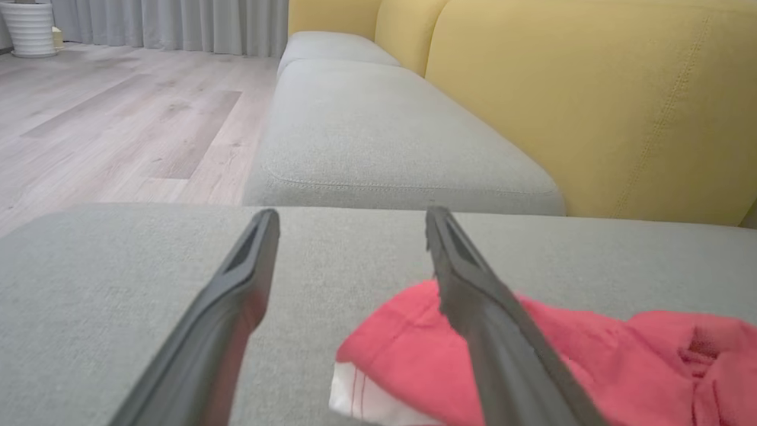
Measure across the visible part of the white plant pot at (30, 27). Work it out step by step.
Real size ≈ 29.8 cm
Edge pixels: (8, 31), (52, 25)
Size in the image = sqrt((52 - 8)^2 + (31 - 25)^2) = 44 px
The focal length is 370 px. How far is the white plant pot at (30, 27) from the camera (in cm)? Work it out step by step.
Depth = focal length * real size / size in the image = 370 * 29.8 / 44 = 250.6 cm
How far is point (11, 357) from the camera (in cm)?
23.2
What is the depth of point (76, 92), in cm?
200.1
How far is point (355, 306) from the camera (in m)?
0.29
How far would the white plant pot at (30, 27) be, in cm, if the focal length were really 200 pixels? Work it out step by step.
Depth = focal length * real size / size in the image = 200 * 29.8 / 44 = 135.5 cm
